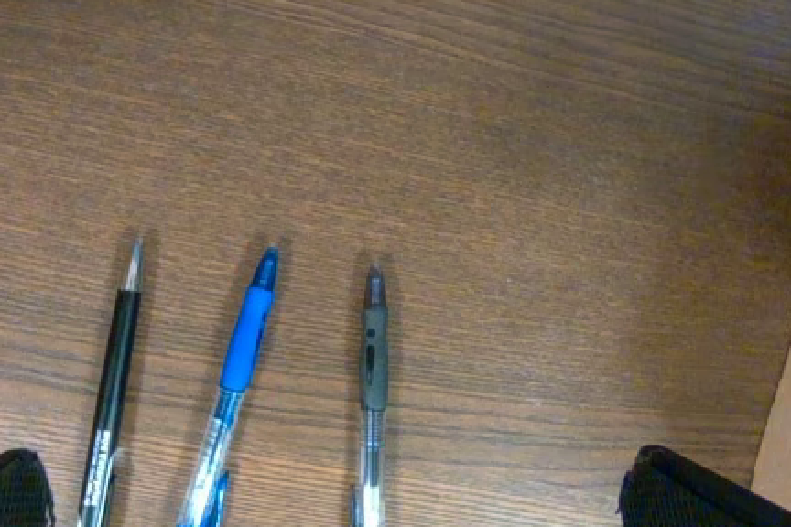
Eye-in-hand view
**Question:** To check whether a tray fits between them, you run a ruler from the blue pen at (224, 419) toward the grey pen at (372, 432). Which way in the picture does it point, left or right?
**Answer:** right

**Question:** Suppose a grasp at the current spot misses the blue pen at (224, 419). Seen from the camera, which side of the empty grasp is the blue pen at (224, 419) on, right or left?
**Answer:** left

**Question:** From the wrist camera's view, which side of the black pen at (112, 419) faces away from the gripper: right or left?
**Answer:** left

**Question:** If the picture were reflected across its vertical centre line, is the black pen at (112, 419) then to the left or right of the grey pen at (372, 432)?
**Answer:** right

